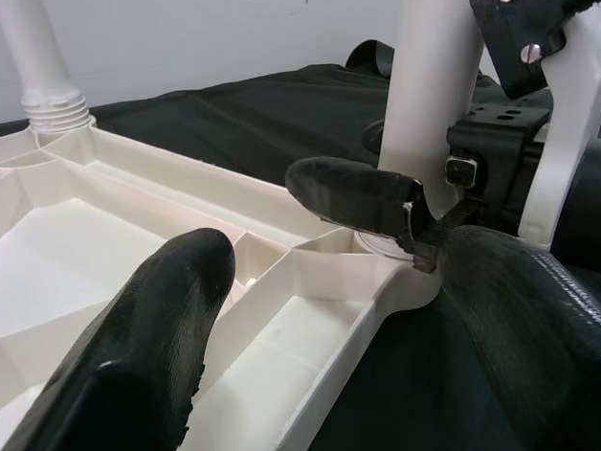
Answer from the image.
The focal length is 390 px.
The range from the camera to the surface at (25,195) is 29.1 cm.
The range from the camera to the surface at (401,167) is 18.4 cm.
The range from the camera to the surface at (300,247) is 20.4 cm.
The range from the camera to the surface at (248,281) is 22.2 cm.
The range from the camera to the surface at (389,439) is 14.9 cm.
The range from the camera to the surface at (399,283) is 19.2 cm.
